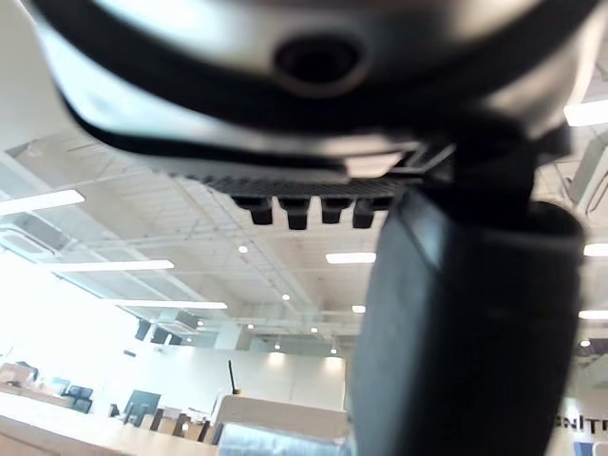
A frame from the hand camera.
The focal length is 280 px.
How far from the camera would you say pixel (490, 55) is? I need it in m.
The range from the camera to pixel (490, 55) is 0.044 m.

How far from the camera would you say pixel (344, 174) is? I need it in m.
The range from the camera to pixel (344, 174) is 0.064 m.

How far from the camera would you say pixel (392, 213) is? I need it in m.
The range from the camera to pixel (392, 213) is 0.067 m.

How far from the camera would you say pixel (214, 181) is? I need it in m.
The range from the camera to pixel (214, 181) is 0.068 m.

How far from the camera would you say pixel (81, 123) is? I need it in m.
The range from the camera to pixel (81, 123) is 0.055 m.

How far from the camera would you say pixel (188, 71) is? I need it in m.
The range from the camera to pixel (188, 71) is 0.047 m.

